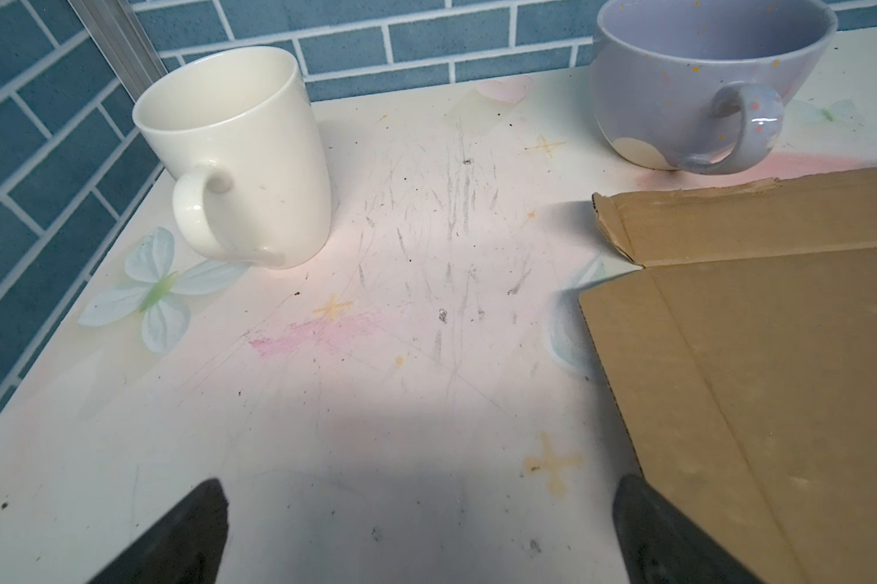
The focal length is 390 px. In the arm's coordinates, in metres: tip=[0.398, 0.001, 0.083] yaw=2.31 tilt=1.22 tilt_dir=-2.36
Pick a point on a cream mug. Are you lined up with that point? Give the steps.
Cream mug: pixel (242, 151)
Going straight down, the gripper lands at: (435, 555)
Gap right in the picture ≈ -0.078 m
Gap up in the picture ≈ 0.135 m
Picture right, in the arm's axes = (cos(yaw), sin(yaw)) = (cos(2.31), sin(2.31)) = (-0.674, 0.739)
Picture up, in the arm's axes = (-sin(yaw), cos(yaw)) = (-0.739, -0.674)
Move = gap right × picture right + gap up × picture up = -0.078 × (-0.674, 0.739) + 0.135 × (-0.739, -0.674) = (-0.047, -0.149) m
Target = tip + move = (0.398, 0.001) + (-0.047, -0.149) = (0.351, -0.148) m
Distance to move = √((-0.047)² + (-0.149)²) = 0.156 m
Lined up (within 0.02 m)? 0.156 ≥ 0.02, so no
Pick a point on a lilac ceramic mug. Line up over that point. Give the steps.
Lilac ceramic mug: pixel (717, 105)
Going straight down, the gripper lands at: (435, 555)
Gap right in the picture ≈ 0.158 m
Gap up in the picture ≈ 0.167 m
Picture right, in the arm's axes = (cos(yaw), sin(yaw)) = (cos(2.31), sin(2.31)) = (-0.674, 0.739)
Picture up, in the arm's axes = (-sin(yaw), cos(yaw)) = (-0.739, -0.674)
Move = gap right × picture right + gap up × picture up = 0.158 × (-0.674, 0.739) + 0.167 × (-0.739, -0.674) = (-0.230, 0.004) m
Target = tip + move = (0.398, 0.001) + (-0.230, 0.004) = (0.168, 0.005) m
Distance to move = √((-0.230)² + 0.004²) = 0.230 m
Already lined up (within 0.02 m)? 0.230 ≥ 0.02, so no
